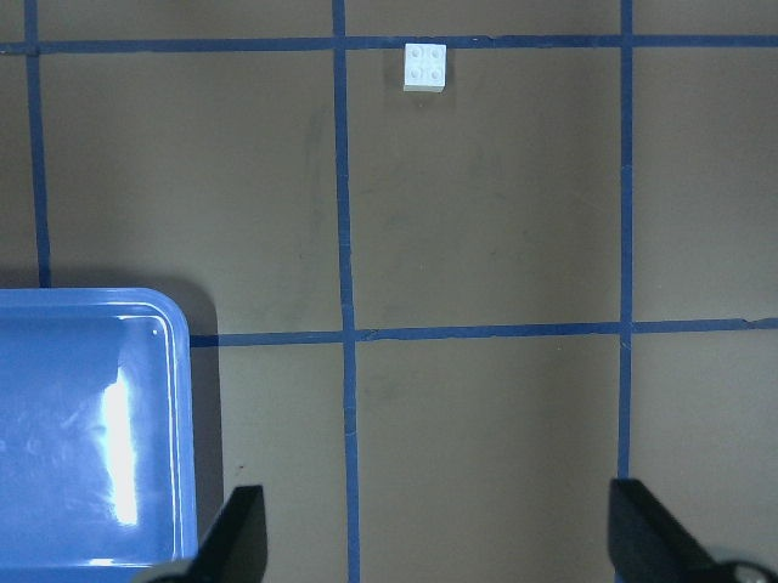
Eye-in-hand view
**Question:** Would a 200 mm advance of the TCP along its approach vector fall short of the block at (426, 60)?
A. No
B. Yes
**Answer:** B

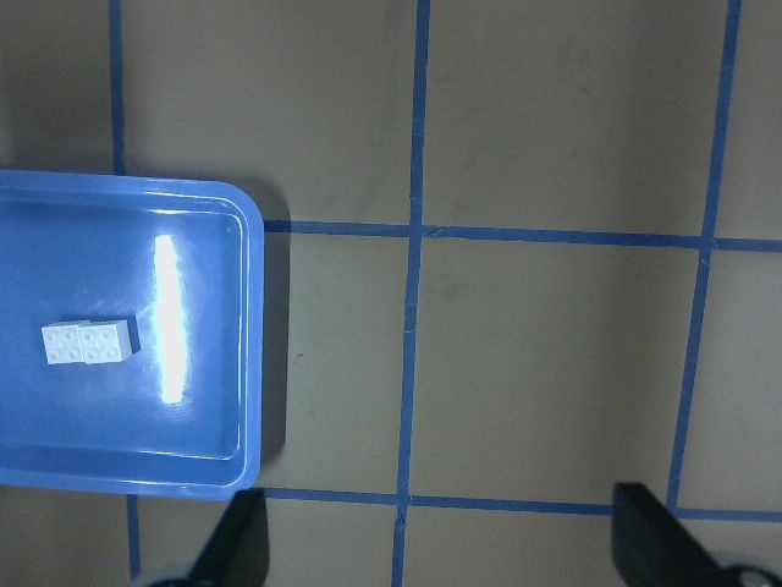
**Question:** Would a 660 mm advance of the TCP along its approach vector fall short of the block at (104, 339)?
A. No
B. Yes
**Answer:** A

